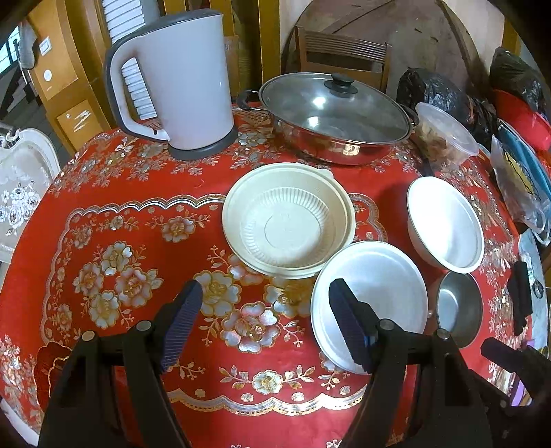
The photo places pixel (445, 203) at a depth of 244 mm.
The estimated depth of pixel (241, 279) from the camera is 237 mm.
From the viewpoint of this photo, pixel (209, 331) is 206 mm away.
